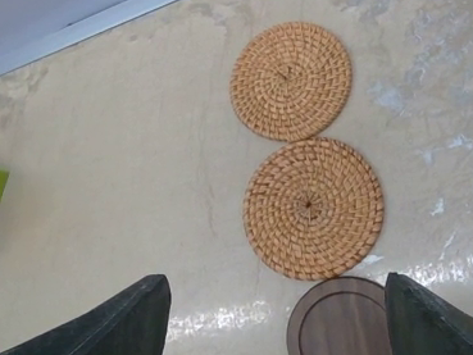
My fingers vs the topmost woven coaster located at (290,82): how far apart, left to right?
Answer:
1 centimeter to the right.
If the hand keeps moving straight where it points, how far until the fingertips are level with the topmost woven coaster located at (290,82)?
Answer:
Around 26 centimeters.
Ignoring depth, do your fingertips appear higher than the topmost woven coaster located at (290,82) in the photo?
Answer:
No.
